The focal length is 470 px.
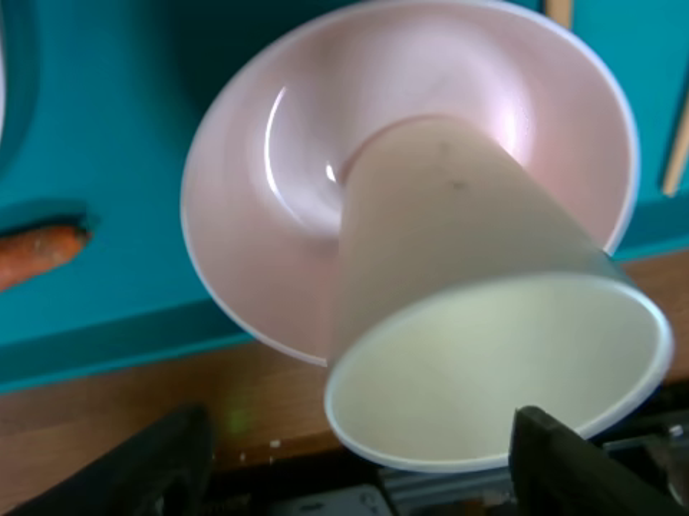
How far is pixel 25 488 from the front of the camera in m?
0.324

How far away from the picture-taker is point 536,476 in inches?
3.20

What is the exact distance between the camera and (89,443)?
0.952 ft

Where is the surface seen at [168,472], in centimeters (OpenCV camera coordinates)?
(-2.8, 3.5, 7.6)

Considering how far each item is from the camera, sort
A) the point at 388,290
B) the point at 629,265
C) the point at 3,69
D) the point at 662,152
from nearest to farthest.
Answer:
1. the point at 388,290
2. the point at 3,69
3. the point at 662,152
4. the point at 629,265

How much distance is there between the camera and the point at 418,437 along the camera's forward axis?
0.426ft

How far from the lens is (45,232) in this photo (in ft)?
0.564

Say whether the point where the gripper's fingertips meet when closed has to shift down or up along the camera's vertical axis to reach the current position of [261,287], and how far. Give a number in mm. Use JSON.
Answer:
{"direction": "up", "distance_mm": 24}

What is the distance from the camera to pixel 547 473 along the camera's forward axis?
0.076 m

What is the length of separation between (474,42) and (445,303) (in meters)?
0.088

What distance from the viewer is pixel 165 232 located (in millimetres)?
187

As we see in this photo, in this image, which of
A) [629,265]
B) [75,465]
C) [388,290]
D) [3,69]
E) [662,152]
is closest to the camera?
[388,290]

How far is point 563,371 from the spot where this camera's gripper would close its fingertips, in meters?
0.064

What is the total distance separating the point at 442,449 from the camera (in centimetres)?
13.1

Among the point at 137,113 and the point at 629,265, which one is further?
the point at 629,265

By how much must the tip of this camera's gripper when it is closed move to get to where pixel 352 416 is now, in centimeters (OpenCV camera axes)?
(-0.1, 0.5, 1.9)

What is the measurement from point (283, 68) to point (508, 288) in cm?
9.4

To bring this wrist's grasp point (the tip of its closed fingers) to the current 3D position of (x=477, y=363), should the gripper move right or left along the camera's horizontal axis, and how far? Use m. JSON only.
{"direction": "right", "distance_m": 0.035}

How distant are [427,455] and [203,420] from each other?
69 millimetres

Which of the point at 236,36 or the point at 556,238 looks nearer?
the point at 556,238

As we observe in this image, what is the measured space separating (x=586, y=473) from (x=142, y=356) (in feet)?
0.636

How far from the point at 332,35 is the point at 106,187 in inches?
3.90

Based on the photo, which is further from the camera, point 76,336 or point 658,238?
point 76,336

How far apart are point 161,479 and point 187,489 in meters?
0.013

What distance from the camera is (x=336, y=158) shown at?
161 millimetres

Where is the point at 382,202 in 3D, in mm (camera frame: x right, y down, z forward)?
(11, -15, 127)

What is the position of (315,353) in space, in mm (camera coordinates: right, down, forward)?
(-10, 33, 160)
